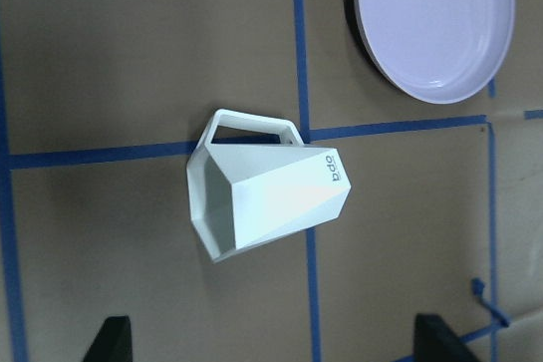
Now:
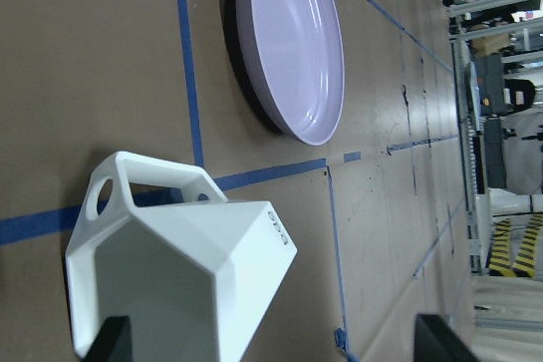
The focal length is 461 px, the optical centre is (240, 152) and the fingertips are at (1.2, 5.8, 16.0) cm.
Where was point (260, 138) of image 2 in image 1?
[382, 96]
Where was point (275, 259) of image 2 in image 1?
[319, 188]
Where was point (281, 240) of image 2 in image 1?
[331, 177]
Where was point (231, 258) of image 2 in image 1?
[255, 178]
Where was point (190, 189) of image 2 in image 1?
[284, 136]
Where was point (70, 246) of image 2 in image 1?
[189, 163]
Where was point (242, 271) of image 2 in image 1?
[265, 188]
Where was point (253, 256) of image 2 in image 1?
[283, 181]
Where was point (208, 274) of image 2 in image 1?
[229, 184]
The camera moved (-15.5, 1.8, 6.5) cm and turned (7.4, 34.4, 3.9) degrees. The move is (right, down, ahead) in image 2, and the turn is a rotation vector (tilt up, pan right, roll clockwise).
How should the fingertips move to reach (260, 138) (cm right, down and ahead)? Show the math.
Match in image 1: (382, 96)
Lens distortion: small
Corrected for the turn = (382, 96) rotated by (-7.4, -34.4, -3.9) degrees = (94, 158)
Shift in x = 94 - 260 = -166 px
Pixels from centre = 94 - 240 = -146 px
Depth = (focal length * move right - pixels from centre * move ahead) / shift = (461 * (-15.5) - (-146) * 6.5) / (-166) = (-7145.5 - (-949)) / (-166) = -6196.5 / (-166) = 37.3 cm
Right of the camera = (x - centre x) * depth / focal length = (260 - 240) * 37.3 / 461 = 1.6 cm
Down from the camera = (y - centre y) * depth / focal length = (138 - 152) * 37.3 / 461 = -1.1 cm
From the fingertips = (right, down, depth) - fingertips = (1.6, -1.1, 37.3) - (1.2, 5.8, 16.0) = (0.4, -6.9, 21.3) cm
Between the fingers? no
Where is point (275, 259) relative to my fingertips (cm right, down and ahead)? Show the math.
Match in image 1: (319, 188)
Lens distortion: small
Corrected for the turn = (319, 188) rotated by (-7.4, -34.4, -3.9) degrees = (32, 261)
Shift in x = 32 - 275 = -243 px
Pixels from centre = 32 - 240 = -208 px
Depth = (focal length * move right - pixels from centre * move ahead) / shift = (461 * (-15.5) - (-208) * 6.5) / (-243) = (-7145.5 - (-1352)) / (-243) = -5793.5 / (-243) = 23.8 cm
Right of the camera = (x - centre x) * depth / focal length = (275 - 240) * 23.8 / 461 = 1.8 cm
Down from the camera = (y - centre y) * depth / focal length = (259 - 152) * 23.8 / 461 = 5.5 cm
From the fingertips = (right, down, depth) - fingertips = (1.8, 5.5, 23.8) - (1.2, 5.8, 16.0) = (0.6, -0.3, 7.8) cm
Between the fingers? no
